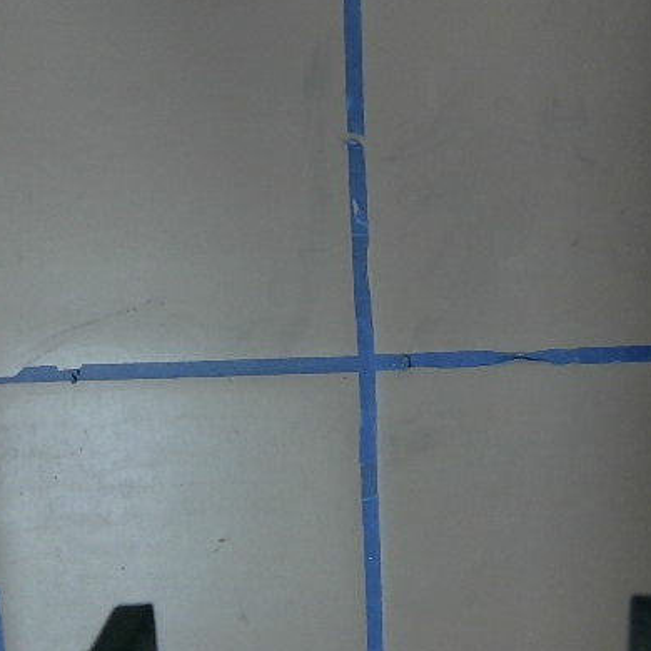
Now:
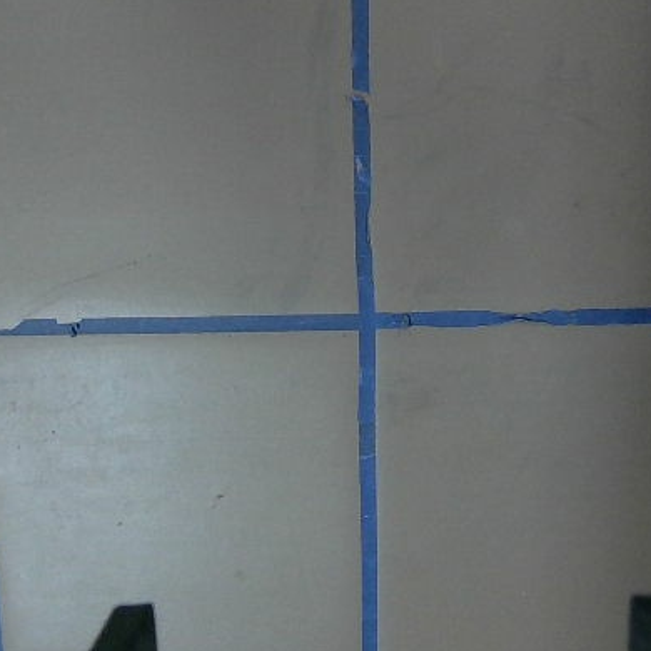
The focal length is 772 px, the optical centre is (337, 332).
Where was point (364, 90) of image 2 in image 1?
[359, 133]
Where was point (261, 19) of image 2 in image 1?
[255, 64]
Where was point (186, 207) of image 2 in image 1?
[183, 253]
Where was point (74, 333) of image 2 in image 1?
[74, 379]
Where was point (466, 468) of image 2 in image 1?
[470, 508]
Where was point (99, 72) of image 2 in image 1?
[94, 120]
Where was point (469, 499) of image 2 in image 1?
[474, 540]
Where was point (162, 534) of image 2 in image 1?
[166, 579]
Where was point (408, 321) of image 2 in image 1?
[407, 362]
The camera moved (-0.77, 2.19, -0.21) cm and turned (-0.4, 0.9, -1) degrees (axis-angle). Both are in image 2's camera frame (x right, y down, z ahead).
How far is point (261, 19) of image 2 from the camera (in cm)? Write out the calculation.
Same point in image 1: (255, 64)
Lens distortion: small
Without the rotation = (255, 64) rotated by (0.4, -0.9, 1) degrees = (247, 56)
Shift in y = 56 - 19 = 37 px
Pixels from centre = 56 - 332 = -276 px
Depth = (focal length * move down - pixels from centre * move ahead) / shift = (772 * 2.19 - (-276) * (-0.21)) / 37 = (1690.68 - 57.96) / 37 = 1632.72 / 37 = 44.1 cm
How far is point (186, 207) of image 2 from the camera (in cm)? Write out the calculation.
Same point in image 1: (183, 253)
Lens distortion: small
Without the rotation = (183, 253) rotated by (0.4, -0.9, 1) degrees = (172, 244)
Shift in y = 244 - 207 = 37 px
Pixels from centre = 244 - 332 = -88 px
Depth = (focal length * move down - pixels from centre * move ahead) / shift = (772 * 2.19 - (-88) * (-0.21)) / 37 = (1690.68 - 18.48) / 37 = 1672.2 / 37 = 45.2 cm
